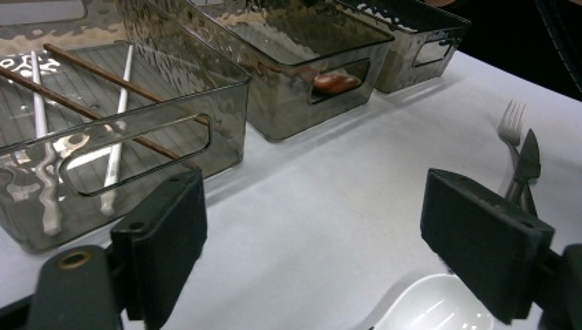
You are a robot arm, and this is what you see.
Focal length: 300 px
Verify: the spot at pixel (x=41, y=36) has smaller depth from the camera than the spot at pixel (x=96, y=167). Yes or no?
no

If you measured from the camera, how much farther would the spot at pixel (x=553, y=178) be than the spot at pixel (x=179, y=211)?
8.8 in

Estimate depth: the spot at pixel (x=247, y=277).
7.1 in

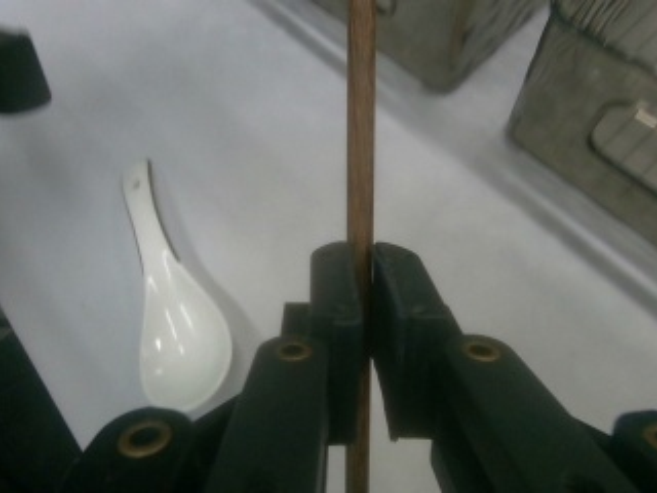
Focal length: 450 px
Verify: the spot at pixel (x=635, y=333) has smaller depth from the camera than the spot at pixel (x=5, y=448). Yes or no?
yes

If you measured from the camera, how much farther would the spot at pixel (x=19, y=140) be than the spot at pixel (x=600, y=58)?
4.4 in

Estimate depth: the spot at pixel (x=189, y=391).
7.4 in

